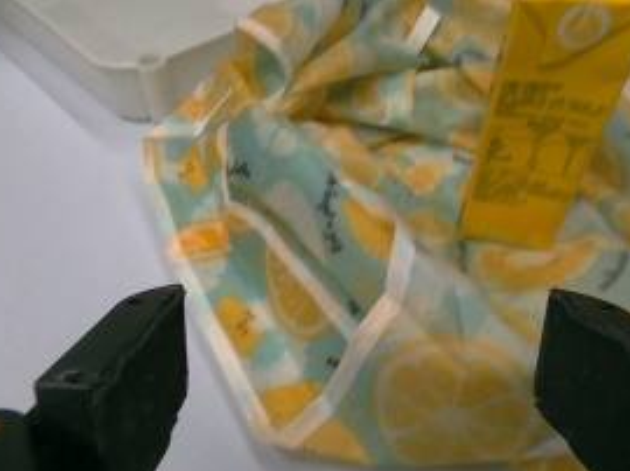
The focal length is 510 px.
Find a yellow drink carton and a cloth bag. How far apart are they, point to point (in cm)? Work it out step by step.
Yellow drink carton: at (575, 36), depth ~ 15.9 cm
Cloth bag: at (369, 318), depth ~ 15.6 cm
Offset across the image ~ 11.1 cm
Depth offset = 15.9 - 15.6 = 0.3 cm
Straight-line distance = sqrt(offset across the image**2 + depth offset**2) = sqrt(11.1**2 + 0.3**2) = 11.1 cm
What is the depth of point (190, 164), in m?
0.260
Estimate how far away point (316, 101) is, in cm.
25.2
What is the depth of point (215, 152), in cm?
24.4
